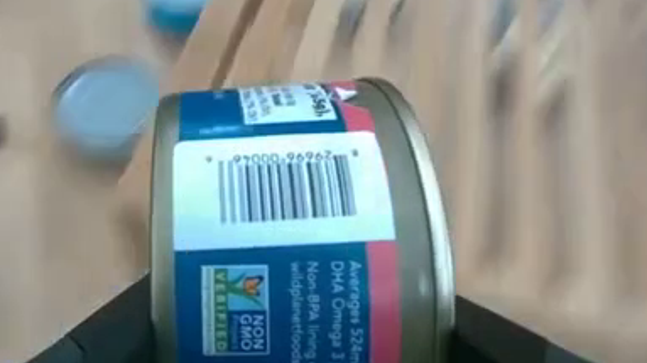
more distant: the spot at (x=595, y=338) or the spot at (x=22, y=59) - the spot at (x=22, y=59)
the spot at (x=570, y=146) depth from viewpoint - 28.6 centimetres
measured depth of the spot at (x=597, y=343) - 22.4 centimetres
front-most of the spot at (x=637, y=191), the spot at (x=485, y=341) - the spot at (x=485, y=341)
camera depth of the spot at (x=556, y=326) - 22.4 centimetres
